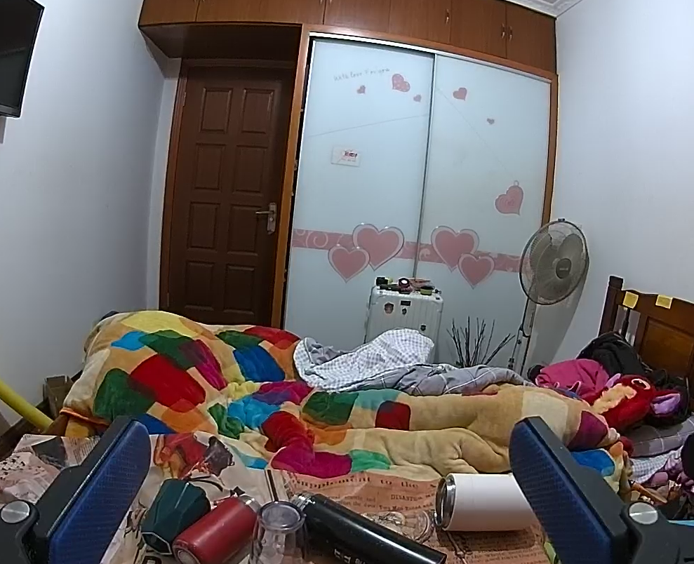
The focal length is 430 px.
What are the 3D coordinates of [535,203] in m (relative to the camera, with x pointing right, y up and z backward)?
(1.130, 0.478, -2.383)

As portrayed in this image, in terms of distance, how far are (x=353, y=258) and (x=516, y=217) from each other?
0.998 m

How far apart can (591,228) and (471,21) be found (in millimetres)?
1379

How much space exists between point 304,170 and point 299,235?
0.359 m

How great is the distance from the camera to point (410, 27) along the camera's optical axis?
2145mm

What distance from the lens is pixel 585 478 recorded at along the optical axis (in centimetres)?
7.9

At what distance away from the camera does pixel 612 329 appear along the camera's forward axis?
1.638 m

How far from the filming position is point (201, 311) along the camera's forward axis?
9.767 ft

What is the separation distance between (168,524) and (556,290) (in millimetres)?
1962

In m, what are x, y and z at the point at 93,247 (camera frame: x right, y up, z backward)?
(-1.333, 0.196, -1.996)

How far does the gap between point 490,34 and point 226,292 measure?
245.2cm

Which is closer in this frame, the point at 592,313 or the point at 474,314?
the point at 592,313

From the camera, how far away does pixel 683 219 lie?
4.160 ft

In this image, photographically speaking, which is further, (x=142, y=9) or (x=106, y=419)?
(x=142, y=9)

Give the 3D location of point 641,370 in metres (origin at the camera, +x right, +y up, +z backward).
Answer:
(1.024, -0.294, -1.221)

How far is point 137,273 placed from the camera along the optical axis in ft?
8.871

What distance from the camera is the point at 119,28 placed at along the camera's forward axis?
180.0 cm

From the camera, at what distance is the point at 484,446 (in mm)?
851

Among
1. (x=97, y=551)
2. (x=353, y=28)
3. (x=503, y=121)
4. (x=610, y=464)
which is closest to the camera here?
(x=97, y=551)

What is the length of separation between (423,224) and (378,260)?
32.4 centimetres

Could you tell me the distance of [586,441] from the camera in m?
0.858

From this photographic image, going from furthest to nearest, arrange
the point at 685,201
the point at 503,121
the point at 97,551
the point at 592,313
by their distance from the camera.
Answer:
1. the point at 503,121
2. the point at 592,313
3. the point at 685,201
4. the point at 97,551

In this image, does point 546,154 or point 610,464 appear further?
point 546,154
